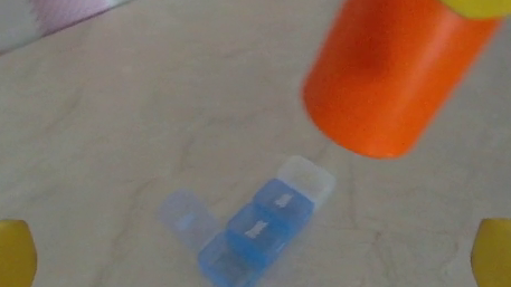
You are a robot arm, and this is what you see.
Of the blue pill box at [257, 236] and the orange bottle, the shallower in depth is the orange bottle.
To grasp the blue pill box at [257, 236], the gripper must open about four centimetres.
Taking depth into account, the blue pill box at [257, 236] and the orange bottle at [398, 49] are twenty centimetres apart.
